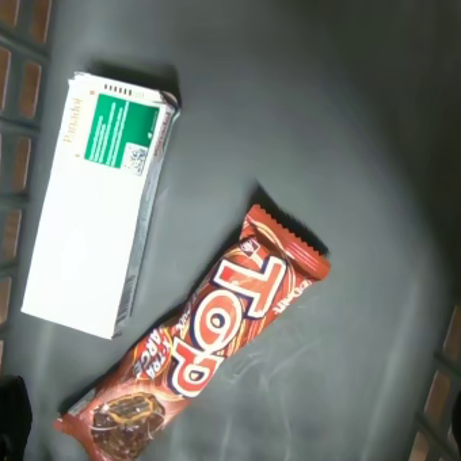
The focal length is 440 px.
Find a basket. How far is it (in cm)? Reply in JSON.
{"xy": [345, 204], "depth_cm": 24.1}
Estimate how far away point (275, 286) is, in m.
0.225
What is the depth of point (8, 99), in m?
0.199
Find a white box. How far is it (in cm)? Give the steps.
Position in the image: (101, 204)
Opposite edges: (74, 329), (128, 71)
Apparent size = √((128 - 74)² + (329 - 71)²) = 264 px
Actual size ≈ 14.0 cm
Depth = focal length × actual size / apparent size = 440 × 14.0 / 264 = 23.3 cm
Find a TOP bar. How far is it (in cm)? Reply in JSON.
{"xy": [194, 338], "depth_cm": 23.1}
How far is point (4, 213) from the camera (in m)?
0.214
